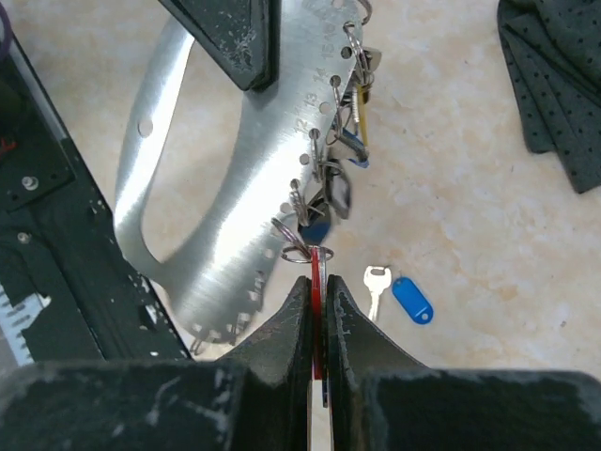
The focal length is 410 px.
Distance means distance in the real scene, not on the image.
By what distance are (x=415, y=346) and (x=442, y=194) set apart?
5.87 inches

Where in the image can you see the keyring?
(217, 207)

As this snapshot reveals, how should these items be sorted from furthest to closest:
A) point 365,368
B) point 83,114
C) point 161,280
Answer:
point 83,114, point 161,280, point 365,368

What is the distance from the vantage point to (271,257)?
15.8 centimetres

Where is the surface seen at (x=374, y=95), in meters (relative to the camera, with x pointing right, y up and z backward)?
(0.079, 0.138, -0.426)

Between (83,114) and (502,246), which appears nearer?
(502,246)

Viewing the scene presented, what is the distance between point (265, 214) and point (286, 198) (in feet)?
0.036

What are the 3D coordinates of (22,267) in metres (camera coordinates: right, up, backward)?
(-0.260, -0.039, -0.399)

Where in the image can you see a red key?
(315, 263)

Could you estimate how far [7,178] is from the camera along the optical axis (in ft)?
1.381

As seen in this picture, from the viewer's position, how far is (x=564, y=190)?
1.270 ft

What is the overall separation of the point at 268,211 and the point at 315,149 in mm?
30

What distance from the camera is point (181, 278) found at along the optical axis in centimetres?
17.7

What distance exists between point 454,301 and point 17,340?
1.314ft

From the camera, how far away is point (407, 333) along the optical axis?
36.6cm

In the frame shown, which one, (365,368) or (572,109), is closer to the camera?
(365,368)

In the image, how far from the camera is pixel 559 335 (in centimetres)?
35.4

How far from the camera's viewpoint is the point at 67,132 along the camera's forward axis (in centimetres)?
44.2

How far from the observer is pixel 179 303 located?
0.179 meters
